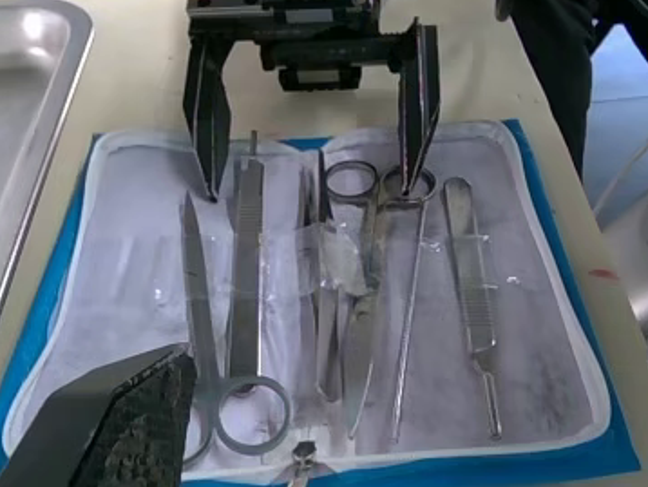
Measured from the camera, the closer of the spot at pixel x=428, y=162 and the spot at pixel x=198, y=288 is the spot at pixel x=198, y=288.
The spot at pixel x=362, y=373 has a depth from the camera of 8.5 inches.
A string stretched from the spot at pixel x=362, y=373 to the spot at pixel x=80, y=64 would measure 8.6 inches.
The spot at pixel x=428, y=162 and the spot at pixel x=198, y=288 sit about 4.2 inches from each other.
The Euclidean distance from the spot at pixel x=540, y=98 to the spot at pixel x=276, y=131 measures 4.7 inches.
